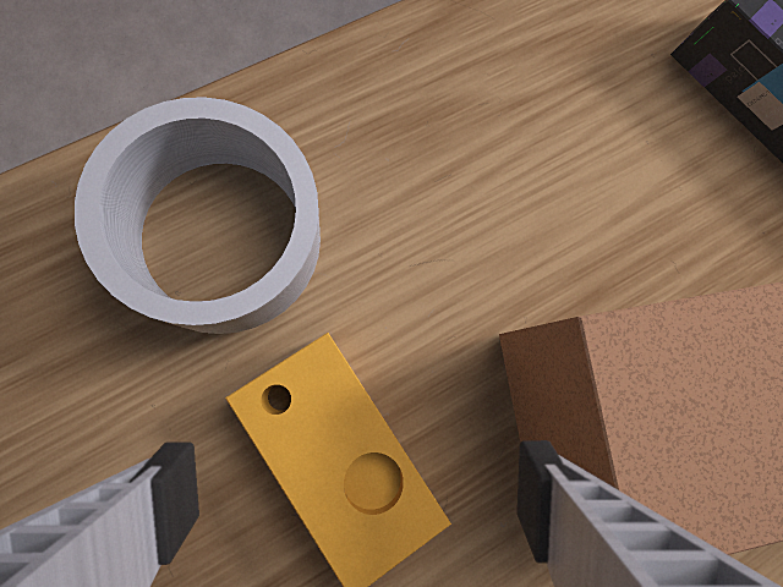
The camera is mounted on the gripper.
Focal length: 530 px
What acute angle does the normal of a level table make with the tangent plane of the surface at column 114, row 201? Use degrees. 0 deg.
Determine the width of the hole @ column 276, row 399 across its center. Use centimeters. 1.3 cm.
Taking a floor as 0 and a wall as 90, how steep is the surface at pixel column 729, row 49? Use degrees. 90 deg.
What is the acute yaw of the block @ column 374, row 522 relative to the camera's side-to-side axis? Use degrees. 57 deg.
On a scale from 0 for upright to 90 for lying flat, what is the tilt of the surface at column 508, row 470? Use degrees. 90 deg.
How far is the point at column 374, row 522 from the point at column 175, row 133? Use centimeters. 18.5 cm.
